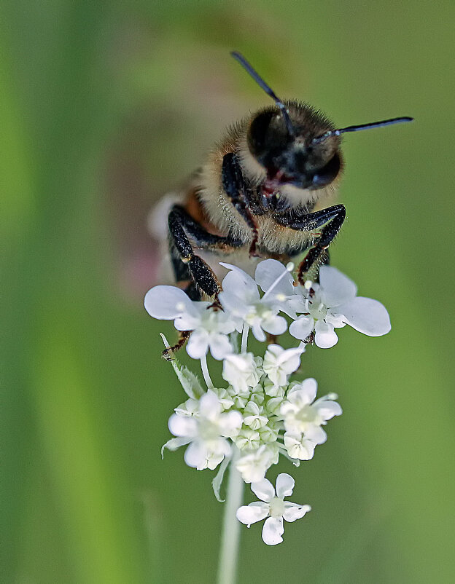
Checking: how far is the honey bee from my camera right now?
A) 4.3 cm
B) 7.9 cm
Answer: A
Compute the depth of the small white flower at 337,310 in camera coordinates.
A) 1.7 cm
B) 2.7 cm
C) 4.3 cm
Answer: C
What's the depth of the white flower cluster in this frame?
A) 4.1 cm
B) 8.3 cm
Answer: A
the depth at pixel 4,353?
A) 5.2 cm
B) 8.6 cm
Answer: A
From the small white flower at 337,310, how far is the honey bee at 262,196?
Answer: 0.5 cm
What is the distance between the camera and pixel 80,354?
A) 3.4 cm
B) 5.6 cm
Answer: B
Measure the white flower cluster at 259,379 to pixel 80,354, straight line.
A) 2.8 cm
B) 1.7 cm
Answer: B
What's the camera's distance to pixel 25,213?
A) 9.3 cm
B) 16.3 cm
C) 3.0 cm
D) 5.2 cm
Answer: D
